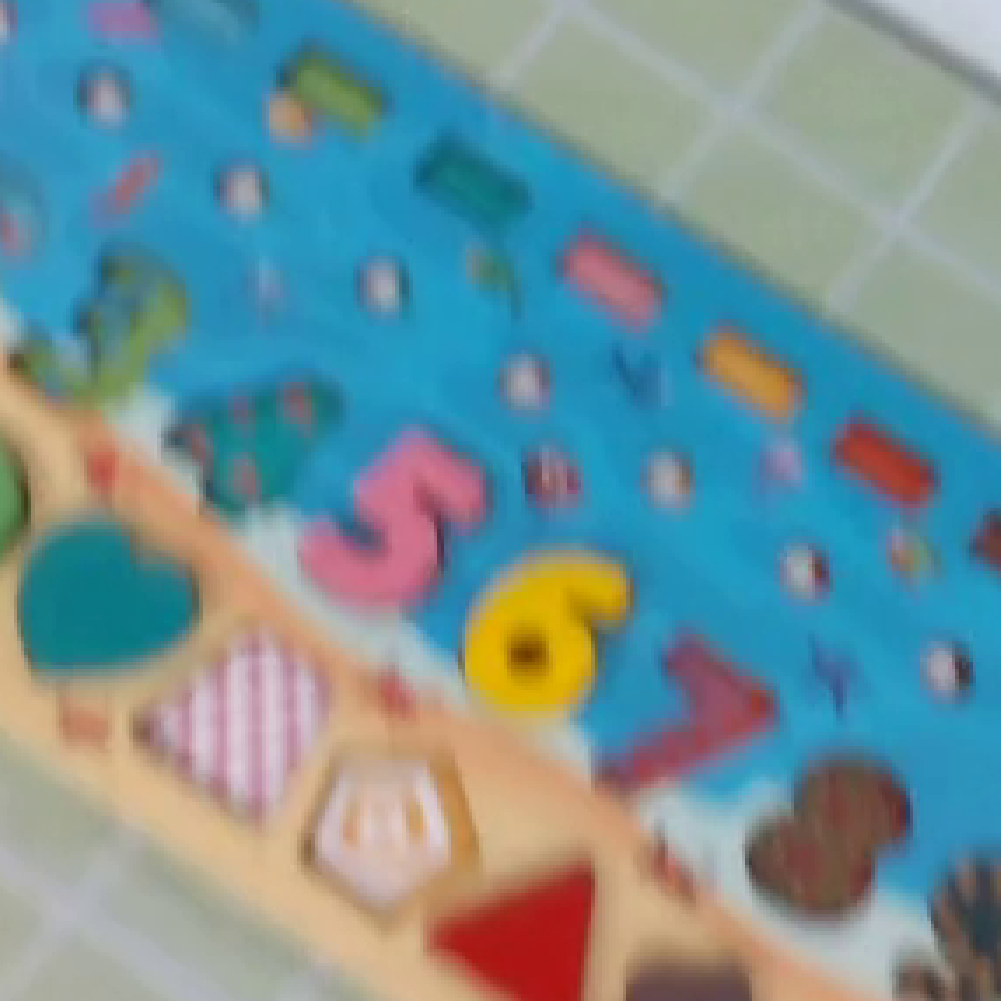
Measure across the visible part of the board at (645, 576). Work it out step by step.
Physical size ≈ 18.4 cm
Edges: (369, 984), (818, 321)
Size in pixels = √((818 - 369)² + (984 - 321)²) = 801 px
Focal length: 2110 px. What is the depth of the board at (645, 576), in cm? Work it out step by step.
Distance from the camera = focal length × physical size / size in pixels = 2110 × 18.4 / 801 = 48.5 cm
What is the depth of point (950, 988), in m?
0.46
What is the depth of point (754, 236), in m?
0.51
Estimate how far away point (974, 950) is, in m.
0.46
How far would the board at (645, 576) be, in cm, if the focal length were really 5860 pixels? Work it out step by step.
Distance from the camera = focal length × physical size / size in pixels = 5860 × 18.4 / 801 = 134.6 cm
